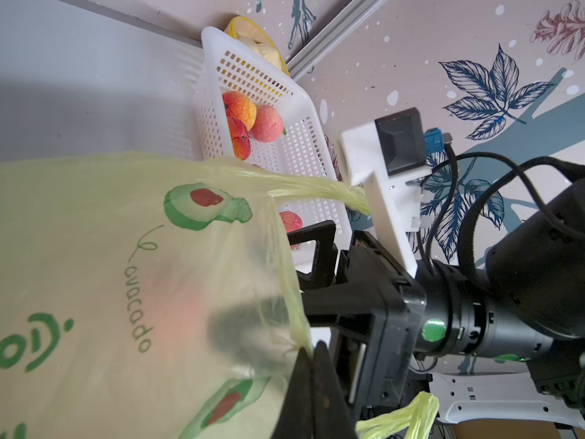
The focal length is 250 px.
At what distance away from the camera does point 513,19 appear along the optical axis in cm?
47.0

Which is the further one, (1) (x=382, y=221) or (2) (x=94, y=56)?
(2) (x=94, y=56)

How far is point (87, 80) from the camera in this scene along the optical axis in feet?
1.03

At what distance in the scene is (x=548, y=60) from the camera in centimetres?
45.9

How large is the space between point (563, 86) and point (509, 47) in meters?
0.13

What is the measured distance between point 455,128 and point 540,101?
0.518 ft

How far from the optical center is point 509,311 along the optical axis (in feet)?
0.46

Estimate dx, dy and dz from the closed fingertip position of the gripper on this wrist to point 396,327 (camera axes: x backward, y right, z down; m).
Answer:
(-0.013, 0.041, -0.003)

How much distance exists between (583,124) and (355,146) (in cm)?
65.3

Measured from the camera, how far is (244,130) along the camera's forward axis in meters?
0.40

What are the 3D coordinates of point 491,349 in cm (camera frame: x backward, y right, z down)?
(-14.1, 12.0, 7.3)

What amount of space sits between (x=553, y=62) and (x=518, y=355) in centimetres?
62.3

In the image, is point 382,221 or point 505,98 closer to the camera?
point 382,221

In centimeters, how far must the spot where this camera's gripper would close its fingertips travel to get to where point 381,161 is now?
9.9

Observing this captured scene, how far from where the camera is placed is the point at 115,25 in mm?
367

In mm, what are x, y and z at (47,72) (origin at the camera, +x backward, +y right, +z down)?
(-287, -269, -152)

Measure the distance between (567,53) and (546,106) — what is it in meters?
0.09

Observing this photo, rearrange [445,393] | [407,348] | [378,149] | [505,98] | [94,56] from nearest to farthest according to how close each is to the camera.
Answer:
1. [407,348]
2. [378,149]
3. [94,56]
4. [445,393]
5. [505,98]

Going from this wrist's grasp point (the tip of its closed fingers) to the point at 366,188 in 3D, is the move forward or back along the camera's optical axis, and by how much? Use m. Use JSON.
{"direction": "forward", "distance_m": 0.055}

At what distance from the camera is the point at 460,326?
5.51 inches

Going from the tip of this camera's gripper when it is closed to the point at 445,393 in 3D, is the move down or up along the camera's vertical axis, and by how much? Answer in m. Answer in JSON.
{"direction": "down", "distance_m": 0.230}

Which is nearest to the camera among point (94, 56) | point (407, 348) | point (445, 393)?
point (407, 348)

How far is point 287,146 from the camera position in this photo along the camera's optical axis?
21.57 inches

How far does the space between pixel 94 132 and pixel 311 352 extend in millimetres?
348

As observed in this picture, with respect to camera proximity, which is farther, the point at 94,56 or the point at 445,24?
the point at 445,24

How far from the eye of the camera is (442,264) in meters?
0.17

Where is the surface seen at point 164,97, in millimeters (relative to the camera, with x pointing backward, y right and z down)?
(-388, -194, -175)
